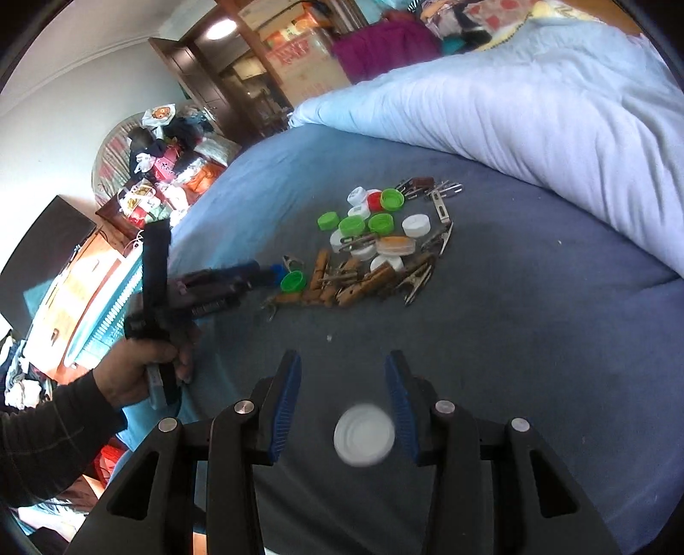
Not the pixel distance, the real one: how far is the spot at pixel [279, 180] from the white cap at [364, 436]?
60.0 centimeters

The white cap at [364, 436] or the spot at pixel [522, 200]: which one is nearer the camera?
The white cap at [364, 436]

Find out if the spot at pixel [368, 436] is farther than 7 centimeters from the camera
Yes

What's the depth to the spot at pixel [416, 238]?
26.1 centimeters

